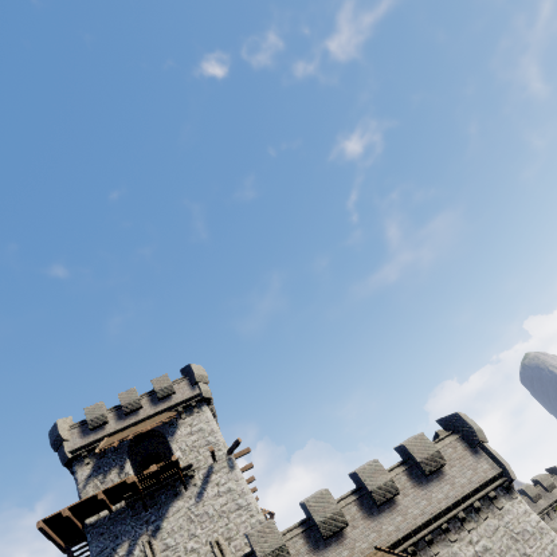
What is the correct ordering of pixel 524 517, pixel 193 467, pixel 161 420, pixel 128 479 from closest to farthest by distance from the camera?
1. pixel 524 517
2. pixel 128 479
3. pixel 193 467
4. pixel 161 420

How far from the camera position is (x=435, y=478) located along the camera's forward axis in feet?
68.4

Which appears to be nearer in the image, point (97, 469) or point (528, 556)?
point (528, 556)

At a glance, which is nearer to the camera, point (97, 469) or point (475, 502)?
point (475, 502)

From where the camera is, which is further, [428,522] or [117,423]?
[117,423]

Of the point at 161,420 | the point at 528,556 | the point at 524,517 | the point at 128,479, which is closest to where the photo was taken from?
the point at 528,556

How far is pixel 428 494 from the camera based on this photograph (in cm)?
2023

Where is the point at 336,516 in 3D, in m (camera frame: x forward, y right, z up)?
(19.07, 2.60, -11.38)

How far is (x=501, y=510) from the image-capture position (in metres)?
20.0

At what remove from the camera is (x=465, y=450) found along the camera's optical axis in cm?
2198

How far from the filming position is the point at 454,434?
74.7ft

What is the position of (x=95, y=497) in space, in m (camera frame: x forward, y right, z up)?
(24.18, -10.93, -13.58)

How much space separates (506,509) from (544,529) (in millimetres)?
1604

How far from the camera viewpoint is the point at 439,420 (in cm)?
2355

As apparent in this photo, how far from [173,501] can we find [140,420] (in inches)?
254

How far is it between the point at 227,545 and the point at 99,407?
13.4 meters

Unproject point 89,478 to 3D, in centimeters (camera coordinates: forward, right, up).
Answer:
(2695, -1259, -1385)

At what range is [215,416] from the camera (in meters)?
35.6

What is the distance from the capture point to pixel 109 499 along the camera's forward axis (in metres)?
25.0

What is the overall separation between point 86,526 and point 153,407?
27.9ft

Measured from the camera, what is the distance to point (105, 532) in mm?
24303

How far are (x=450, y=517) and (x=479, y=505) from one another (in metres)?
1.66

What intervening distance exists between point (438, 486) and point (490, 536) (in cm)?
283
